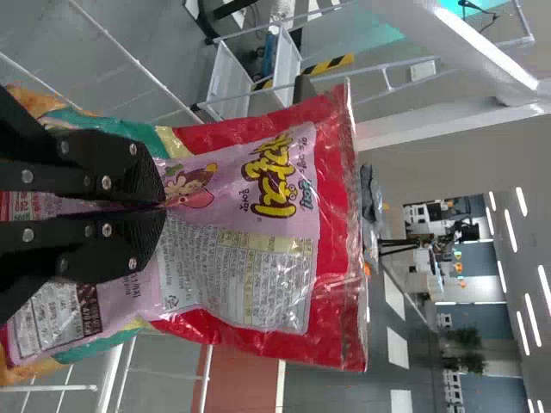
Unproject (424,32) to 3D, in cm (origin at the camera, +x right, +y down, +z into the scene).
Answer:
(7.0, -8.4, 16.3)

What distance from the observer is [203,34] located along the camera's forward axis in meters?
2.112

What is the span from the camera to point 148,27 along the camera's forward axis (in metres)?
1.724

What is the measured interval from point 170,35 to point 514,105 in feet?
6.616

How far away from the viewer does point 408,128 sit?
0.757 feet

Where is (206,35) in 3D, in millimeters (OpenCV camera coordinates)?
(-462, -1070, 2130)

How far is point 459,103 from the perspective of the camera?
0.712ft

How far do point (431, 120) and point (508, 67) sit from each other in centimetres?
5.3

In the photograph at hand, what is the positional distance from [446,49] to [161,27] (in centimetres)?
198.6

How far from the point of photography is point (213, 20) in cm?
215.9

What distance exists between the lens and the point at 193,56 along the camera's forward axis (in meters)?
1.996

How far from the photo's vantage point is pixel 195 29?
205.5 centimetres

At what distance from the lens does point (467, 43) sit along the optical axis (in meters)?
0.165

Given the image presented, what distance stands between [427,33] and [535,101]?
0.088m

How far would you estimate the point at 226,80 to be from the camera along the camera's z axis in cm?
212.1

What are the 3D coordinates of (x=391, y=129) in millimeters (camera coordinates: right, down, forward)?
(78, -53, 237)
